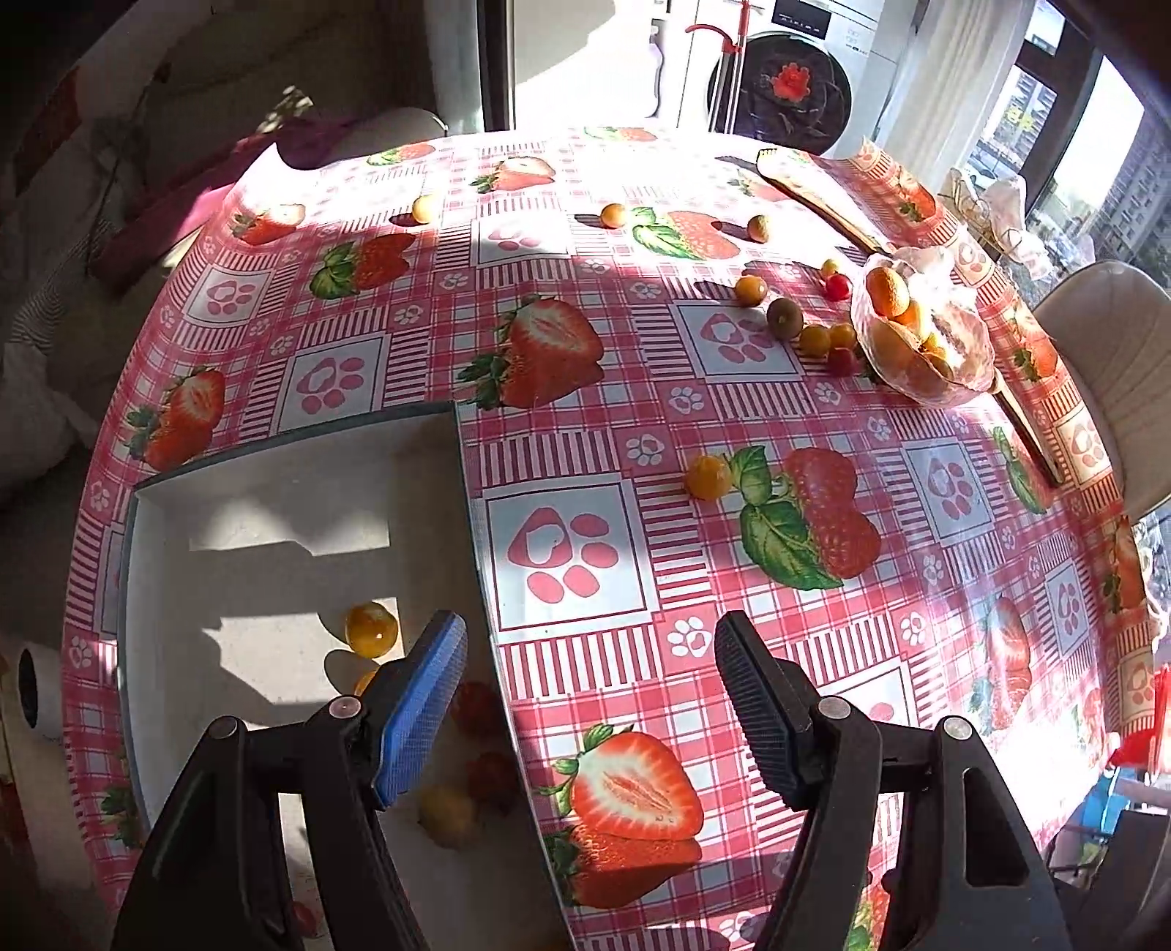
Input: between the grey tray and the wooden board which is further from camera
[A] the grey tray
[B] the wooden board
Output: [B]
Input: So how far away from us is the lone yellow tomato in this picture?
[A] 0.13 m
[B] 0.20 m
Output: [B]
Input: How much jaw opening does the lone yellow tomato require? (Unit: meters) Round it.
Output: 0.02 m
